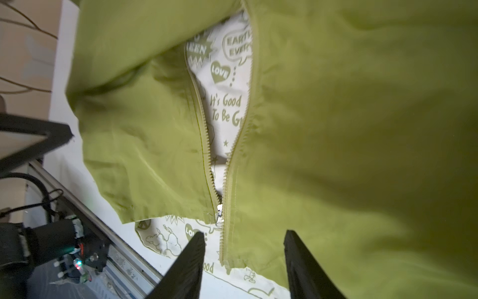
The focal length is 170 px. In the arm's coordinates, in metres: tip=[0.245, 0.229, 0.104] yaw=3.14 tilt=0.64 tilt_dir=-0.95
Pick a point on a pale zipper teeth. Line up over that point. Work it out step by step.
Pale zipper teeth: at (213, 191)
Going straight down, the gripper lands at: (275, 201)
Gap right in the image ≈ -0.080 m
Gap up in the image ≈ 0.002 m
Image right, in the arm's axes = (cos(yaw), sin(yaw)) = (cos(3.14), sin(3.14)) = (-1.000, 0.002)
Image up, in the arm's axes = (-sin(yaw), cos(yaw)) = (-0.002, -1.000)
Move = gap right × image right + gap up × image up = -0.080 × (-1.000, 0.002) + 0.002 × (-0.002, -1.000) = (0.080, -0.002) m
Goal = tip + move = (0.245, 0.229) + (0.080, -0.002) = (0.325, 0.227) m
Length of the move = √(0.080² + (-0.002)²) = 0.080 m
Already lined up (within 0.02 m)? 0.080 ≥ 0.02, so no
